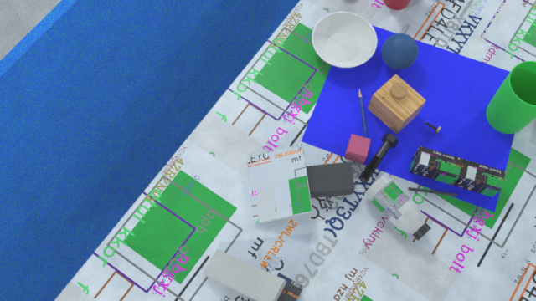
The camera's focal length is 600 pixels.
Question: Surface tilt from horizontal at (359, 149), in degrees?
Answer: 1°.

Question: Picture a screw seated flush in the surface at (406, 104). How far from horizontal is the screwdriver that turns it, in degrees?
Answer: 90°.

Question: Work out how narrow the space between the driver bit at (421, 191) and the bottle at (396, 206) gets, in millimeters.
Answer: 26 mm.

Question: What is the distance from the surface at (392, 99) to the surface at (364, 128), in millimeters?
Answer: 72 mm.

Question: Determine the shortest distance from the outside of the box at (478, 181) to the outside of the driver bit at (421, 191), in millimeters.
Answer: 14 mm.

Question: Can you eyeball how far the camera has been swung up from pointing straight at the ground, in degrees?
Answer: 22°.

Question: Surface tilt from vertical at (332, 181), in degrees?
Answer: 90°.

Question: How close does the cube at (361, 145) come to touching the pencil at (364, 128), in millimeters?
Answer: 12 mm.

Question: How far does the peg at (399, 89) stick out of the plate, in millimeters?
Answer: 10 mm.

